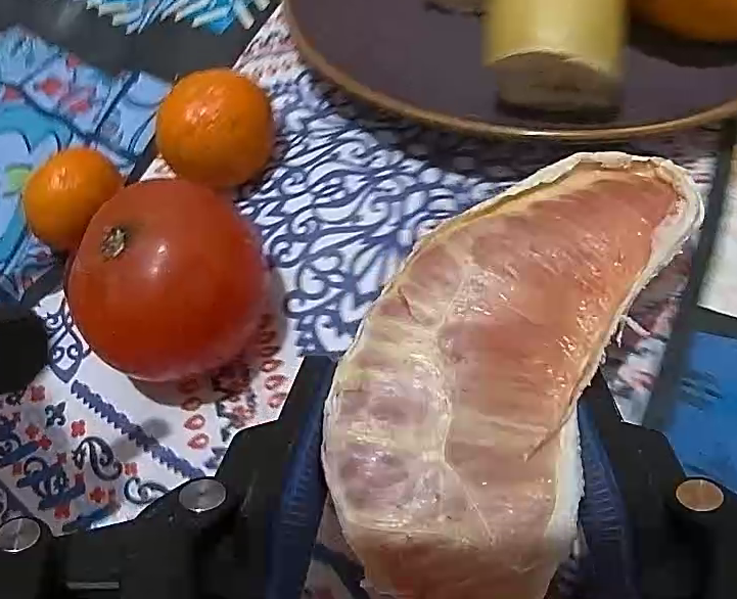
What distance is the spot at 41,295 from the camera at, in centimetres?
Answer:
Estimated at 17.8 centimetres.
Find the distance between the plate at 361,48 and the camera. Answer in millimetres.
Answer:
About 195 millimetres from the camera.
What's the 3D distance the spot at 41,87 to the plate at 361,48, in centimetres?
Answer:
The distance is about 14.4 centimetres.
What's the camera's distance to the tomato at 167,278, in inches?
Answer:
About 5.2 inches from the camera.
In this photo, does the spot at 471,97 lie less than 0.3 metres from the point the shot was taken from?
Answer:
Yes
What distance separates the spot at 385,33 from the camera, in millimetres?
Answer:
200 millimetres or so.
